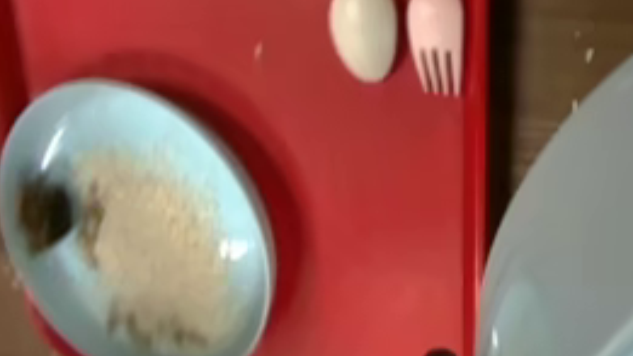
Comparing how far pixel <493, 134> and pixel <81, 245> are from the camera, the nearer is pixel <493, 134>.
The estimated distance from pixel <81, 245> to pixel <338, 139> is 18.7 centimetres.
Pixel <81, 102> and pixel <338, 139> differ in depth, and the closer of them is pixel <338, 139>.
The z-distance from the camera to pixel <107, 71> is 46.1 centimetres.
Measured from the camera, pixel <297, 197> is 42.3 centimetres away.
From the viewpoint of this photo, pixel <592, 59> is 32.0 centimetres away.
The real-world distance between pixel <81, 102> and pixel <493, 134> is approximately 23.4 centimetres.
